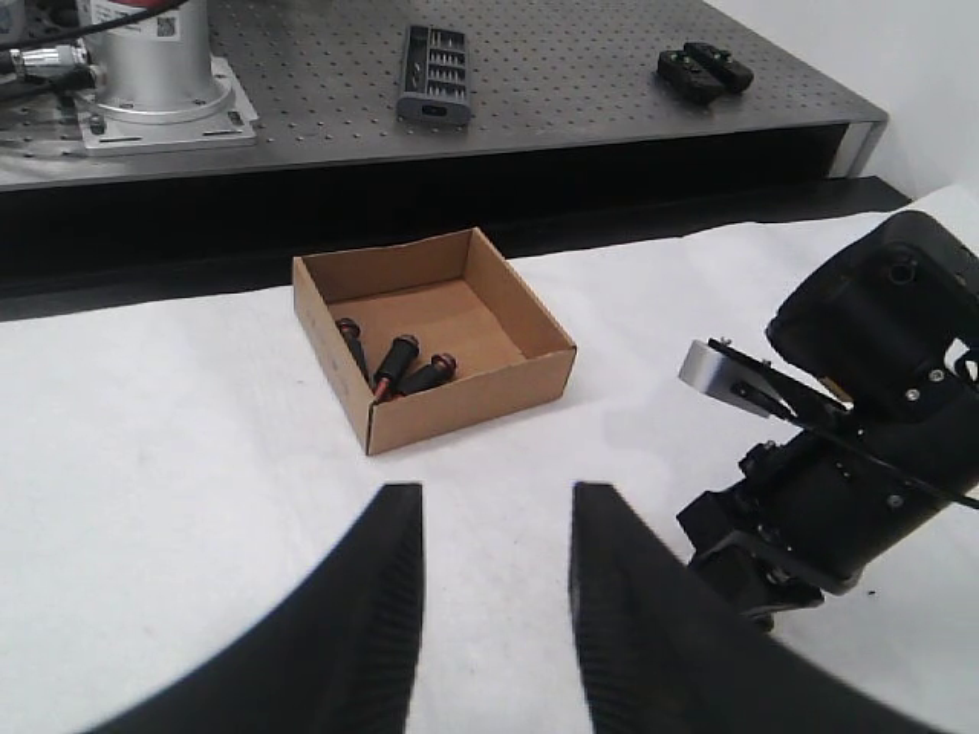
<question>Is the breadth of the box smaller than 70 mm? True or false?</question>
<answer>false</answer>
